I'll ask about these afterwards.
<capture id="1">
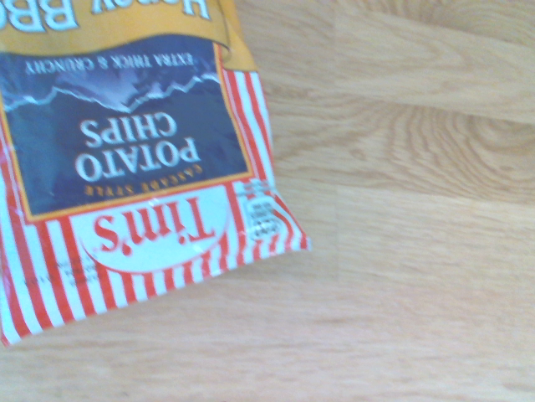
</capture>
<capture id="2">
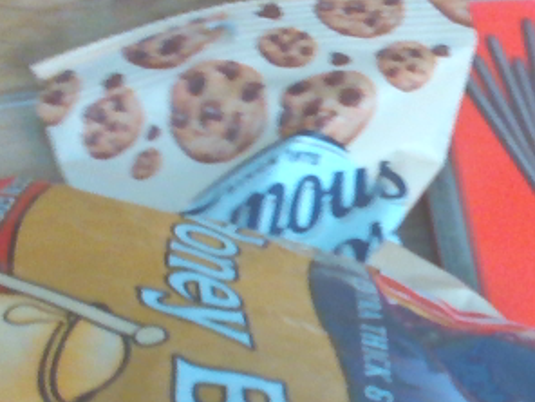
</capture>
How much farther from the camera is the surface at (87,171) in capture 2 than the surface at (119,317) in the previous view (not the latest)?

0.076 meters.

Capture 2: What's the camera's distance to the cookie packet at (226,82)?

About 0.310 meters.

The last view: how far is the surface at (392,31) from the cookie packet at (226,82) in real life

About 0.051 meters.

